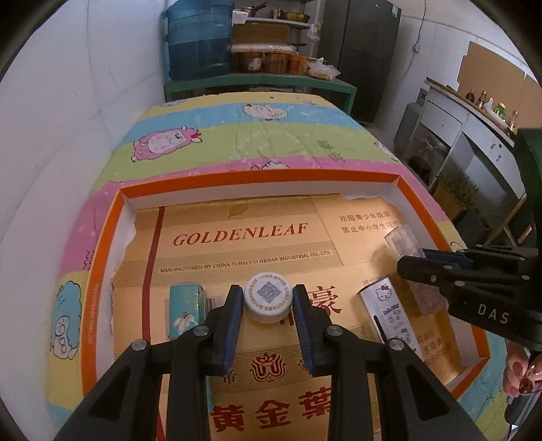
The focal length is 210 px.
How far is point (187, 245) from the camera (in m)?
0.16
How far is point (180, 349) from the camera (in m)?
0.06
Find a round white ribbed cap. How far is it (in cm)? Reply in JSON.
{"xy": [268, 294], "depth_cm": 11.9}
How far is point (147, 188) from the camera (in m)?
0.16
